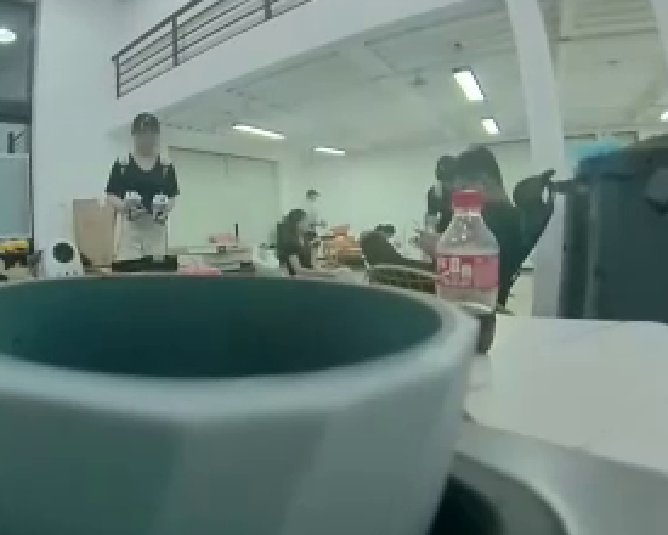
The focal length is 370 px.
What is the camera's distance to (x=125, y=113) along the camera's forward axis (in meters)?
4.48

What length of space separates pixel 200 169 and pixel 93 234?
2412 millimetres

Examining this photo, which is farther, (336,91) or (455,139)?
(455,139)

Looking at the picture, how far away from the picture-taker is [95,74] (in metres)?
4.33

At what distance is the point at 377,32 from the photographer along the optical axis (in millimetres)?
2729

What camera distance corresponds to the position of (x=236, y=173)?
6.81 meters

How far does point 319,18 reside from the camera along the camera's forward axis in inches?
111.49

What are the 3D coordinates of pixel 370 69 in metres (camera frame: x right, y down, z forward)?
(0.466, -1.949, 3.591)

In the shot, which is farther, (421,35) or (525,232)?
(421,35)

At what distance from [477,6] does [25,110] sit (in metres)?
5.53

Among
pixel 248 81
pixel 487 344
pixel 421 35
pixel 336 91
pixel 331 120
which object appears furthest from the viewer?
pixel 331 120

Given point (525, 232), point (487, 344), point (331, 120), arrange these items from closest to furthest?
point (487, 344), point (525, 232), point (331, 120)

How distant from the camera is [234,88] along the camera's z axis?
12.146ft

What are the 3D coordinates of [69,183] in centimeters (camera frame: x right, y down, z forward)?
(-371.5, -121.3, 426.9)

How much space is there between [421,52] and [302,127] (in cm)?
263.2

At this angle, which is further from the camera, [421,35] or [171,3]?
[171,3]

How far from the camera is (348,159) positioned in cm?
670.3

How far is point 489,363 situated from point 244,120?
17.537 ft

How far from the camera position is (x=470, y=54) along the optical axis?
3.35 m

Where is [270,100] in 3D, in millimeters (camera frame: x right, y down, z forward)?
(-679, -2058, 4326)

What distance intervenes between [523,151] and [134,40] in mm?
6112

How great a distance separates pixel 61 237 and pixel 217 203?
2.97 meters

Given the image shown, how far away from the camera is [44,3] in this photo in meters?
3.42
